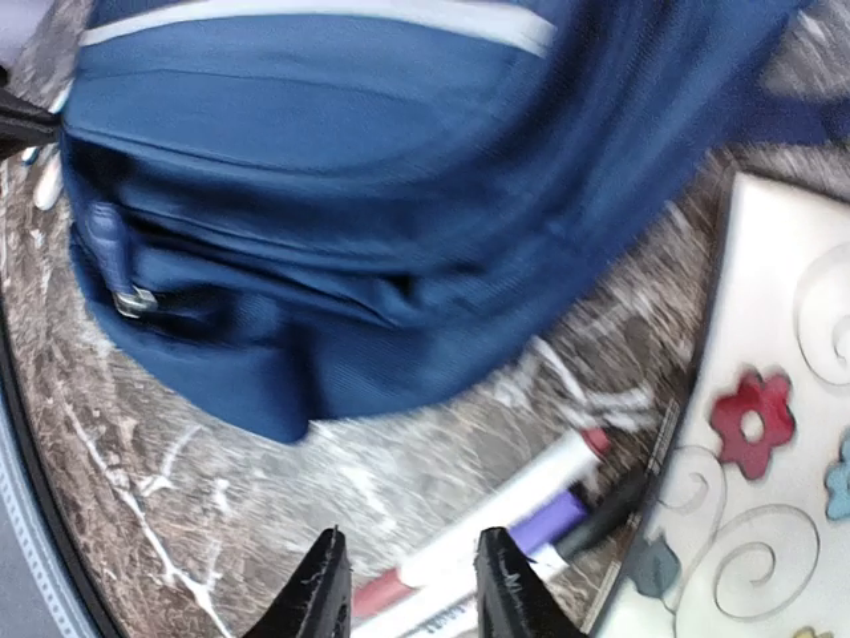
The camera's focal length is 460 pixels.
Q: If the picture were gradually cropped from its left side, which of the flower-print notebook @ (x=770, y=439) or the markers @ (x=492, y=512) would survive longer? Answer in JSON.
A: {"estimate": "the flower-print notebook"}
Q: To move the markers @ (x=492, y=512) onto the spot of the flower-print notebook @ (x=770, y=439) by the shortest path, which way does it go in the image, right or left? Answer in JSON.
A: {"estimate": "right"}
